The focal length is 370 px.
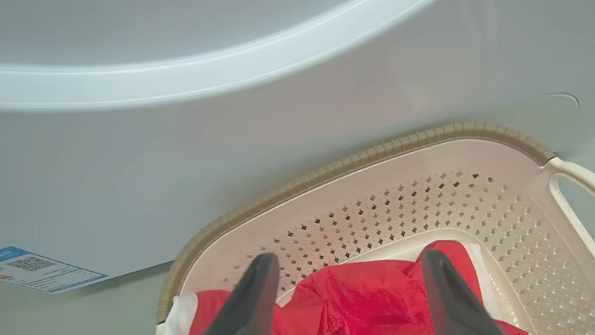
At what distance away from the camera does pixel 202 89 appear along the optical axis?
0.567 feet

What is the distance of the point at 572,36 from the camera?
0.182m

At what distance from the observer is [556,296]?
229 mm

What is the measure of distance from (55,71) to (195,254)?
0.413 feet

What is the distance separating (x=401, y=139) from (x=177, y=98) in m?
0.133

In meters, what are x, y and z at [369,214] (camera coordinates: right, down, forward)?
(0.055, 0.036, 0.271)

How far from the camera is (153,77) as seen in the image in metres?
0.170

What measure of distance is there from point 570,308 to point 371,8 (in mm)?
232

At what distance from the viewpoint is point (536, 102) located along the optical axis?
239 millimetres

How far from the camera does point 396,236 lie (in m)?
0.296

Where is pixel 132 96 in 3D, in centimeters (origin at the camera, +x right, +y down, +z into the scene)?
(-7.0, -3.0, 17.1)

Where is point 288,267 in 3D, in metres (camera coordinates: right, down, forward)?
(-0.007, 0.079, 0.284)

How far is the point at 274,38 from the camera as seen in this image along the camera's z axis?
0.530 ft

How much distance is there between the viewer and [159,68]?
0.168 meters

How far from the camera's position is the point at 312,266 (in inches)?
11.43
